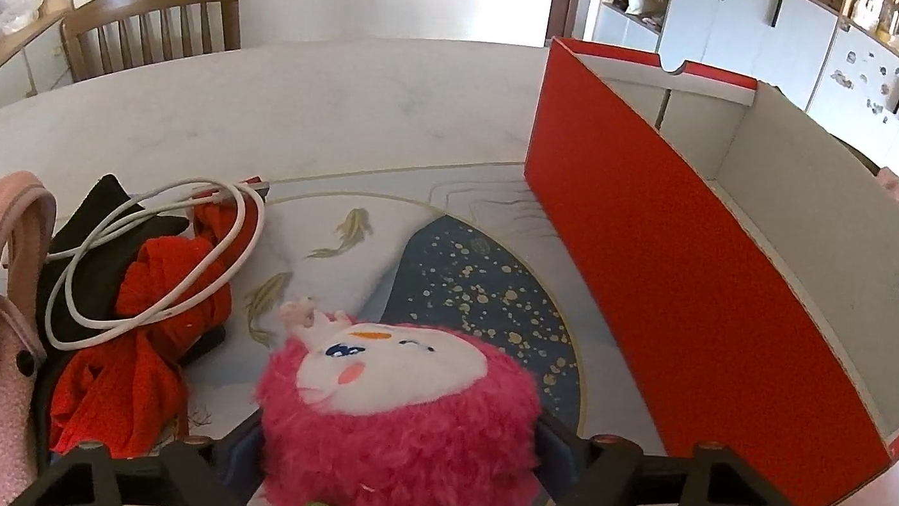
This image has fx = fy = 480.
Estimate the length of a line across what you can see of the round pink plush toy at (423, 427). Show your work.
Physical size ≈ 7.0 cm
Edges: (262, 423), (533, 430)
Size in pixels = √((533 − 262)² + (430 − 423)²) = 271 px
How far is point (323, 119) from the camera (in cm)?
37.4
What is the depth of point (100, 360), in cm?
16.6
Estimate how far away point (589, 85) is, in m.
0.217
